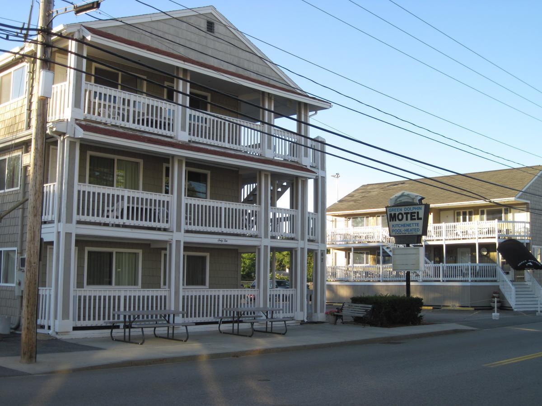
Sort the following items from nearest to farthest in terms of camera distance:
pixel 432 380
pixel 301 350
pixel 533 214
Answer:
pixel 432 380
pixel 301 350
pixel 533 214

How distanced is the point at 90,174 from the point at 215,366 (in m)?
8.57

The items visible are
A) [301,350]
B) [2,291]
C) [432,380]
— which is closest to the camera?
[432,380]

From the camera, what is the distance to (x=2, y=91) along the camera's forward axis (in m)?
20.4

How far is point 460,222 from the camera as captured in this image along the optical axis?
38656mm

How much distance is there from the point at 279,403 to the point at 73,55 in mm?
12115

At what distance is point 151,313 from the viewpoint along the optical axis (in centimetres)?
1625

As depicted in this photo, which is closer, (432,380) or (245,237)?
(432,380)

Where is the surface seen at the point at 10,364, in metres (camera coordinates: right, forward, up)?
(-5.19, 12.24, -3.21)

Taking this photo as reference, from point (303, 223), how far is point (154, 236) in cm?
631

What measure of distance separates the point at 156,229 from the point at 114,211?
204 cm

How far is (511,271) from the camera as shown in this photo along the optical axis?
3669cm

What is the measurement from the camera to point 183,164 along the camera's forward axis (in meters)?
19.2

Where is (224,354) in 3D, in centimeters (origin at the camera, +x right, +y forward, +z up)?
(-109, 1438, -354)

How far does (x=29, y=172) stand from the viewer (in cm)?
1862

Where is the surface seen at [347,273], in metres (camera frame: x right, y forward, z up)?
(5.06, 40.72, -4.67)

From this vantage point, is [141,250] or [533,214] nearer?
[141,250]

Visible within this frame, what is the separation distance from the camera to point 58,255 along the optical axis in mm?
16484

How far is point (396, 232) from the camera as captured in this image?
25.8m

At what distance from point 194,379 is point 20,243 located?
9.55 metres

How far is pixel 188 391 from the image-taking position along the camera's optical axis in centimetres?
971

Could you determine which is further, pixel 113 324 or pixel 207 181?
pixel 207 181

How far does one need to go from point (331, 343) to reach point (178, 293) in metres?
4.96
